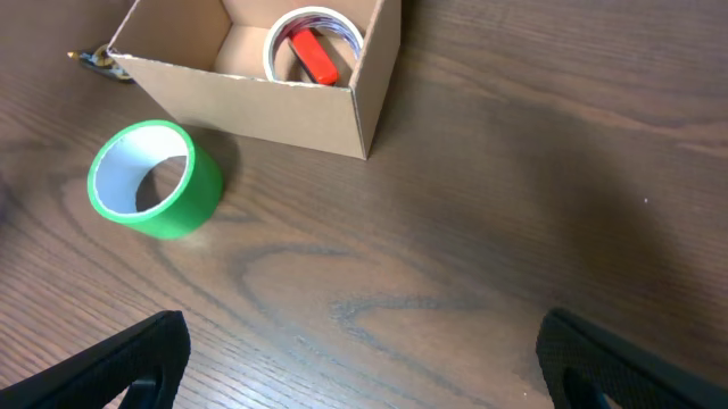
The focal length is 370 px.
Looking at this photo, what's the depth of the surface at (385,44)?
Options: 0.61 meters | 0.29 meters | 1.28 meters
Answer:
0.29 meters
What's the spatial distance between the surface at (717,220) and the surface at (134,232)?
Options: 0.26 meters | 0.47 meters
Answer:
0.47 meters
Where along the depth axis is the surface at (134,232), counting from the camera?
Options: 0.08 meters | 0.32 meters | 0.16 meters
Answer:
0.32 meters
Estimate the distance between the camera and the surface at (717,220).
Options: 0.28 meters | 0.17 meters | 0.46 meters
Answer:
0.28 meters
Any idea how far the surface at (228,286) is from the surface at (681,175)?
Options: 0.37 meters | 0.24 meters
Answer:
0.37 meters
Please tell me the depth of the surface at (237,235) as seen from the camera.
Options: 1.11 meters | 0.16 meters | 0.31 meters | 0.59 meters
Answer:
0.31 meters
